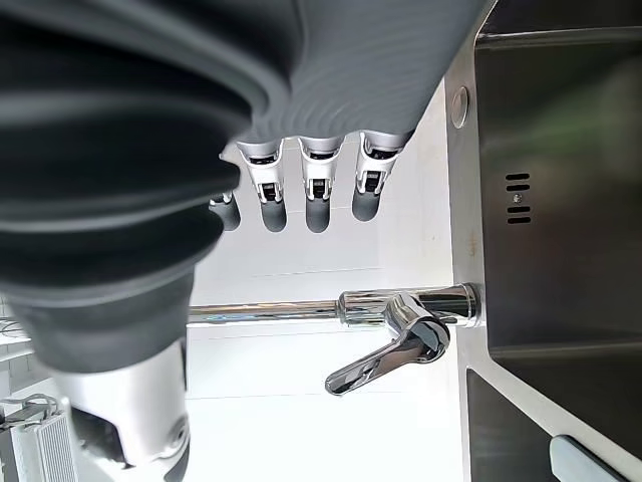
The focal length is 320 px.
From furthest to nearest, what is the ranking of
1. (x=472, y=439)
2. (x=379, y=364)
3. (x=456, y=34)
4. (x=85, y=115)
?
(x=472, y=439), (x=379, y=364), (x=456, y=34), (x=85, y=115)

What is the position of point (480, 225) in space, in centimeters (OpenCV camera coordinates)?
(16.4, -2.9, 29.6)

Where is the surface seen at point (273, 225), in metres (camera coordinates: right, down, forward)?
(-0.023, -0.022, 0.226)

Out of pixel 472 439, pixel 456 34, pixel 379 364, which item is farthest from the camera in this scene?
pixel 472 439

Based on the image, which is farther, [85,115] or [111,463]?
[111,463]

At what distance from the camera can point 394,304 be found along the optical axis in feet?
1.03

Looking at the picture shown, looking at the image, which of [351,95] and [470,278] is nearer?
[351,95]

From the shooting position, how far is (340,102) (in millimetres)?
83

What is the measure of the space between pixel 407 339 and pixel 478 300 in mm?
97

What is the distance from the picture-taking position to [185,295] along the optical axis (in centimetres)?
6.7

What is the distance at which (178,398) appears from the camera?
0.08 metres

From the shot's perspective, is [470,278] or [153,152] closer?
[153,152]

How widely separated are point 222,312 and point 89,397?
0.29m

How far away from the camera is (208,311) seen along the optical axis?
0.35 m

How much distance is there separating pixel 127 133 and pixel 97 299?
0.03m

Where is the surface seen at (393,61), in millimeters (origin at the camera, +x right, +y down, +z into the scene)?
(20, -44, 72)

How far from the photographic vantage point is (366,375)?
0.26 meters

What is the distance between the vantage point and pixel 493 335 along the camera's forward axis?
29.9 cm

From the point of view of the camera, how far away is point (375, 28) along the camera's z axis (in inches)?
2.48

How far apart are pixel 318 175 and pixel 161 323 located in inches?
4.46

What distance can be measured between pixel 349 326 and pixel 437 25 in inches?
11.61

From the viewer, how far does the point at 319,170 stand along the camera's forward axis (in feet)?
0.50

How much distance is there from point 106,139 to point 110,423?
5.6 cm
